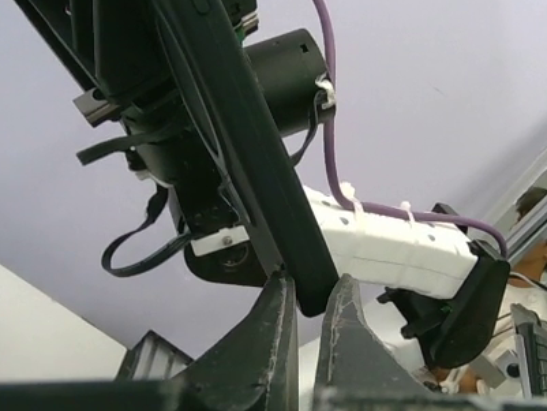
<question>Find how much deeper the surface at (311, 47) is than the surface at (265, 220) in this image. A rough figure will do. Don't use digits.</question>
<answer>seventeen centimetres</answer>
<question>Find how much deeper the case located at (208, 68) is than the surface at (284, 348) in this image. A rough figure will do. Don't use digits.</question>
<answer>four centimetres</answer>
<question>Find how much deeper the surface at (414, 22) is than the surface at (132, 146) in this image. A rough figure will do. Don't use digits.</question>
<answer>forty-four centimetres</answer>
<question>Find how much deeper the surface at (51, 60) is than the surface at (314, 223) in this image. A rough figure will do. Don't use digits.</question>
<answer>fifty-five centimetres</answer>
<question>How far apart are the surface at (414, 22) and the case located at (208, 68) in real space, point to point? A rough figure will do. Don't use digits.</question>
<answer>sixty-seven centimetres</answer>
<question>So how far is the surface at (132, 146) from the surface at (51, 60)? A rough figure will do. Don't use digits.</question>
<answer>forty-seven centimetres</answer>
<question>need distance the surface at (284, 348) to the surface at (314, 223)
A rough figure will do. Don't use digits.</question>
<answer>five centimetres</answer>
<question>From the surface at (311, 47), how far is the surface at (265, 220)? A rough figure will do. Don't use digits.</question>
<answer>nineteen centimetres</answer>
